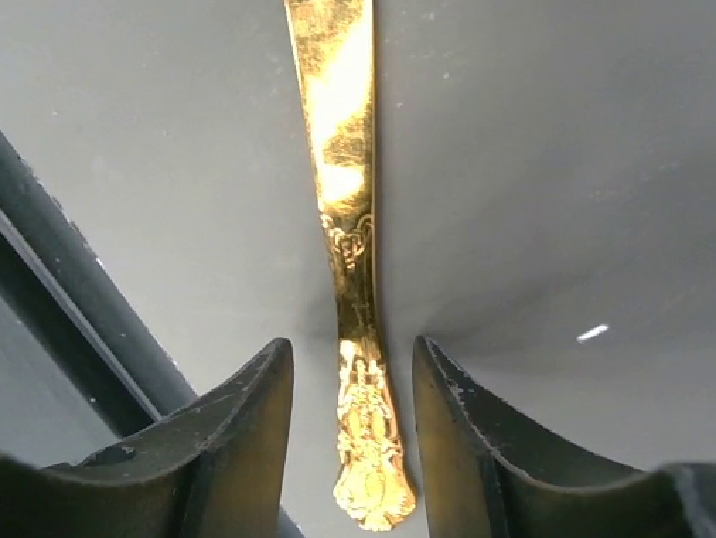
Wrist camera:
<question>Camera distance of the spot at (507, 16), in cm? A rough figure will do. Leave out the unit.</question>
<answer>11</answer>
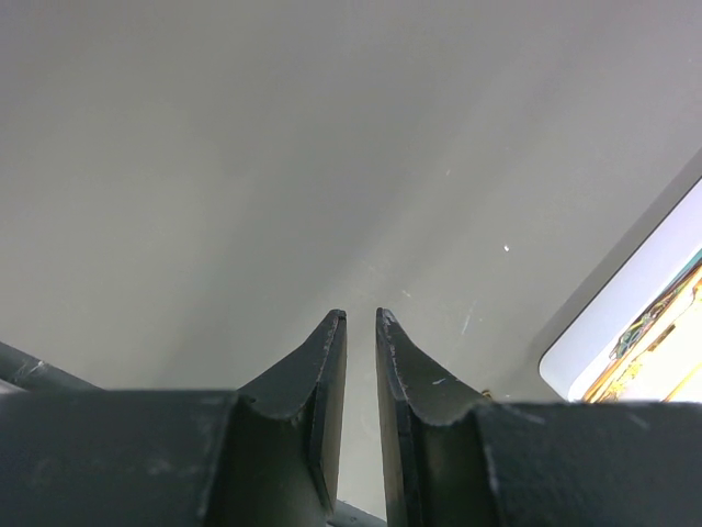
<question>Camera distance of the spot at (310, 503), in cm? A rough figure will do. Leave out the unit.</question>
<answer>7</answer>
